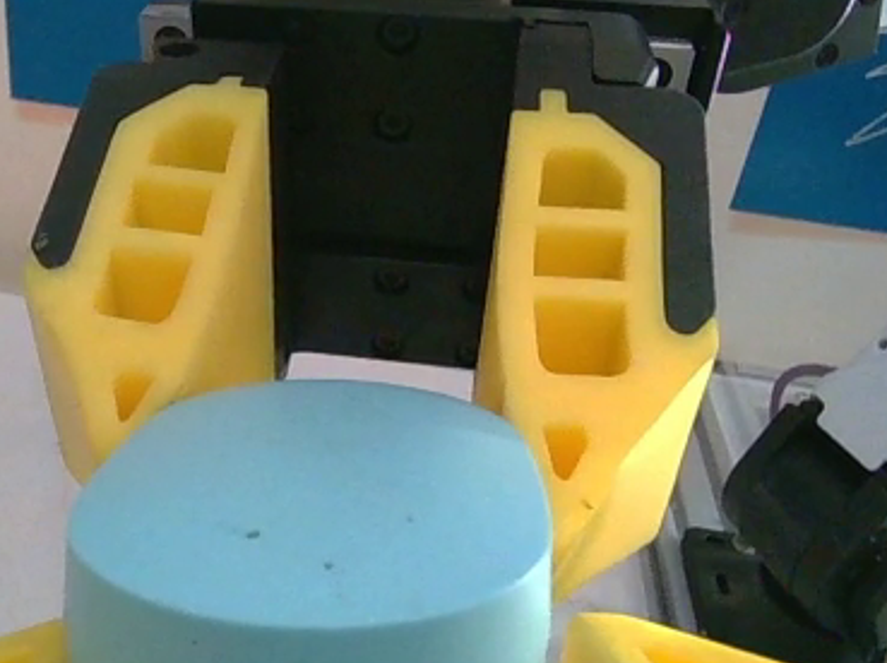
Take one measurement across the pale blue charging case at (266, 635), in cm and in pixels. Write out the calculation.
True size ≈ 3.6 cm
Edges: (70, 635), (546, 635)
Size in pixels = 546 − 70 = 476 px
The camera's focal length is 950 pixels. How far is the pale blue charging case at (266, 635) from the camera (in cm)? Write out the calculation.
Distance from the camera = focal length × true size / size in pixels = 950 × 3.6 / 476 = 7.2 cm
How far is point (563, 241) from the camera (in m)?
0.116
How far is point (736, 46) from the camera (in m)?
0.220
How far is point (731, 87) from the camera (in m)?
0.230
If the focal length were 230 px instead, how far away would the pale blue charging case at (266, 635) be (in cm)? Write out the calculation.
Distance from the camera = focal length × true size / size in pixels = 230 × 3.6 / 476 = 1.7 cm
